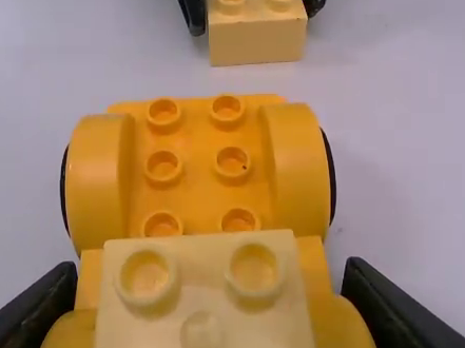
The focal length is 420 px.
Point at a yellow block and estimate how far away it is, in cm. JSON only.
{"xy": [158, 167], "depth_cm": 9.8}
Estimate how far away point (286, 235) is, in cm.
6.9
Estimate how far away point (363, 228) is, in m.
0.109
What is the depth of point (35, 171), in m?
0.123
